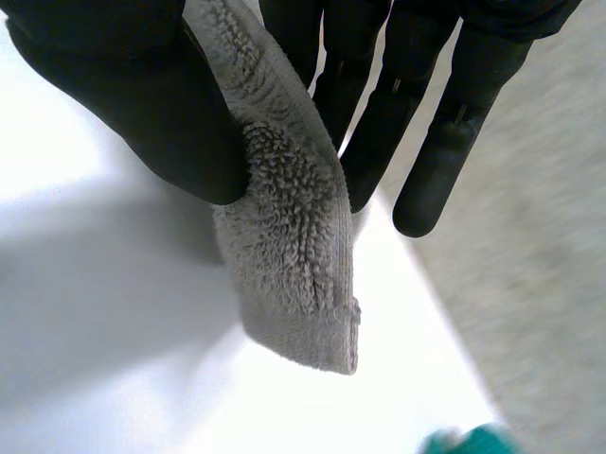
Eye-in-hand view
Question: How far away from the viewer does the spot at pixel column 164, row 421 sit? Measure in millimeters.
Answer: 140

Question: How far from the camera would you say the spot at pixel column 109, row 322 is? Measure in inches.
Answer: 5.4

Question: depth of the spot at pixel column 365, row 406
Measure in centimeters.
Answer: 24.9

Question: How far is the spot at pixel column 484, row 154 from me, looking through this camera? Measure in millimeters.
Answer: 482

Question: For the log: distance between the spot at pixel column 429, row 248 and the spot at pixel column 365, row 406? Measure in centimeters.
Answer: 32.4

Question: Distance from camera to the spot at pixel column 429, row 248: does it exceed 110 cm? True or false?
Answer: false

